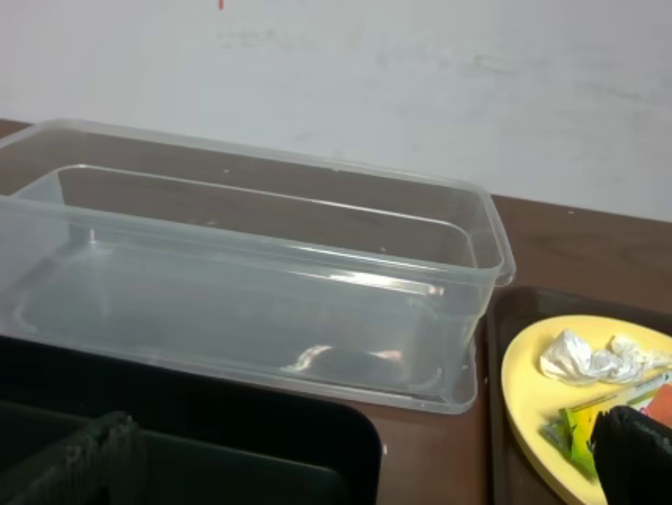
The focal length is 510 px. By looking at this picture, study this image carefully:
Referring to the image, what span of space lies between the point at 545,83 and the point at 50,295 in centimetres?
49.2

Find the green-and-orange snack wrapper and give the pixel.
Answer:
(660,410)

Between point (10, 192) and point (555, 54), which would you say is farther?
point (555, 54)

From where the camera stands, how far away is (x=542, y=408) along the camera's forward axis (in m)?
0.315

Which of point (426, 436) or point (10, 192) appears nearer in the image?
point (426, 436)

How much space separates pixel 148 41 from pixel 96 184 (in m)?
0.237

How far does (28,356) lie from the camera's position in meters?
0.270

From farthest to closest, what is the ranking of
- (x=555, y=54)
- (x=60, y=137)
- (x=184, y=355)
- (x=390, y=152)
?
(x=390, y=152), (x=555, y=54), (x=60, y=137), (x=184, y=355)

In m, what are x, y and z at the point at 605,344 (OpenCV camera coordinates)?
(0.197, 0.067, 0.359)

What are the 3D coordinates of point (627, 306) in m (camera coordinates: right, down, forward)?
(0.239, 0.044, 0.401)

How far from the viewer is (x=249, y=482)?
0.257 m

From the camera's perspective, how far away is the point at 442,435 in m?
0.296

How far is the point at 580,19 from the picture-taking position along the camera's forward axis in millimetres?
492

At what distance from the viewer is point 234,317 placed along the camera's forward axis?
11.79 inches

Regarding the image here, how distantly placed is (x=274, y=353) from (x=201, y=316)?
0.162ft

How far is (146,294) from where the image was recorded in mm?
298

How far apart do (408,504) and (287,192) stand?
228 millimetres

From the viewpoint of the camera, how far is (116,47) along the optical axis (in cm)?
56.2
